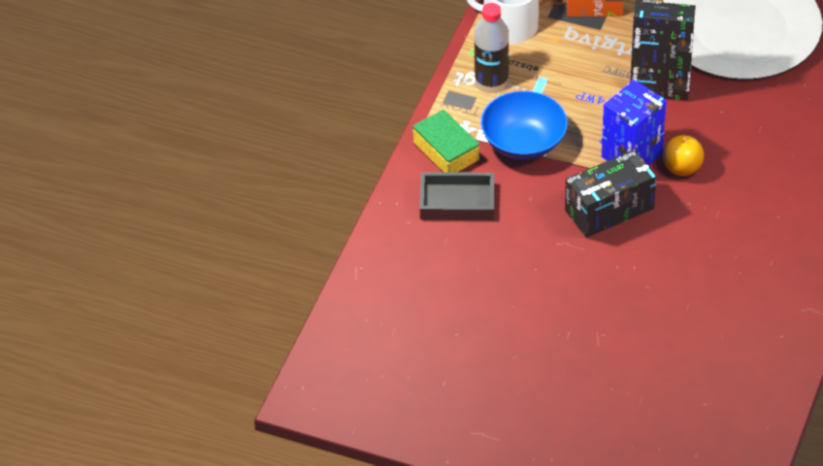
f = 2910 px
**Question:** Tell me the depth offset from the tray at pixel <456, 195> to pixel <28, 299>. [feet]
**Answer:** 3.6 ft.

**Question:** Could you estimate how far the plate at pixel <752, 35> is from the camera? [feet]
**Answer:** 15.4 ft.

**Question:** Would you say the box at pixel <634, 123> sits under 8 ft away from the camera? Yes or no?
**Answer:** No.

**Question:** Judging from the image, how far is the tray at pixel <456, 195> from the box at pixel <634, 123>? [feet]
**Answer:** 1.0 ft.

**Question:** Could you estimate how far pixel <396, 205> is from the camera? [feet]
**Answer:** 14.7 ft.

